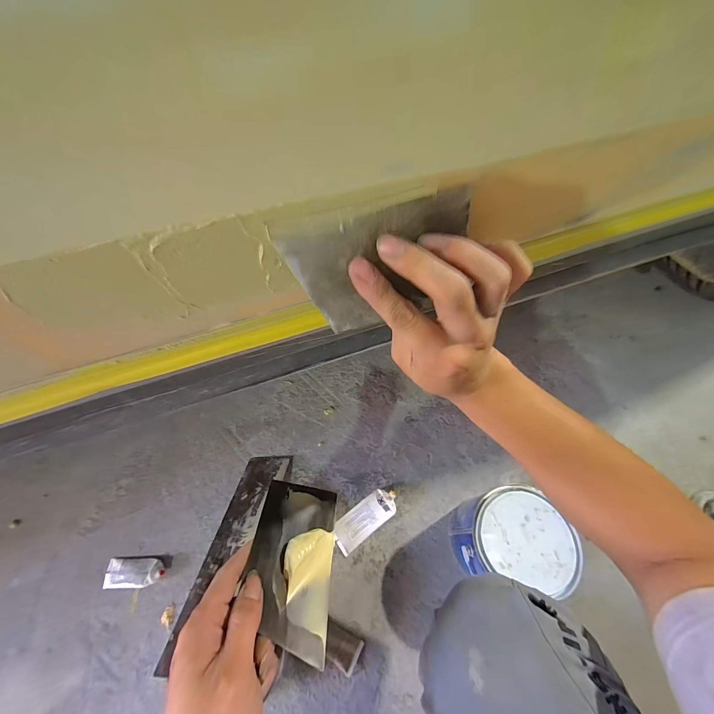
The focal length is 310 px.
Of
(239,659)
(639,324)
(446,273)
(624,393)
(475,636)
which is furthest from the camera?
(639,324)

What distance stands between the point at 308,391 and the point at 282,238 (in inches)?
23.63

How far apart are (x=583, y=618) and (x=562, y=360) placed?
51.9 cm

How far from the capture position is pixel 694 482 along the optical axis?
0.635 meters

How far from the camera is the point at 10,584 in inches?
20.60

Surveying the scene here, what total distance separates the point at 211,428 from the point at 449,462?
513mm

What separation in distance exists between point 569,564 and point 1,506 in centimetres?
97.6

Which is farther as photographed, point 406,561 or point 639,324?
point 639,324

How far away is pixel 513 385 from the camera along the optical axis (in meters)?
0.268

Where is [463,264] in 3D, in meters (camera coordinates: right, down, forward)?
(0.061, -0.053, 0.179)

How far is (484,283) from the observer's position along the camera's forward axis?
0.589ft

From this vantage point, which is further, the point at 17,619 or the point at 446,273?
the point at 17,619

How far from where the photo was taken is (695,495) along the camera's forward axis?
2.001ft

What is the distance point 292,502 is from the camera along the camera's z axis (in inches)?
12.87

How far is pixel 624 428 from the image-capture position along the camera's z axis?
0.687 meters

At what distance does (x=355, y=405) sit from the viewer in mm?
714

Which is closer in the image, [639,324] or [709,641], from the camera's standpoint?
[709,641]

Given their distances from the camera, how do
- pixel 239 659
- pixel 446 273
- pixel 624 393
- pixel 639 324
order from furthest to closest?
pixel 639 324 → pixel 624 393 → pixel 239 659 → pixel 446 273

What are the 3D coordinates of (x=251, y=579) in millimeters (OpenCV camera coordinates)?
(-86, 181, 255)

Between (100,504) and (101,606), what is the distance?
0.170 meters

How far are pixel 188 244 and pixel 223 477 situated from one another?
1.999 ft

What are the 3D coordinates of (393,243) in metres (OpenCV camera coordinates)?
(0.021, -0.064, 0.178)

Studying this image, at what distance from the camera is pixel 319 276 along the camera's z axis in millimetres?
183
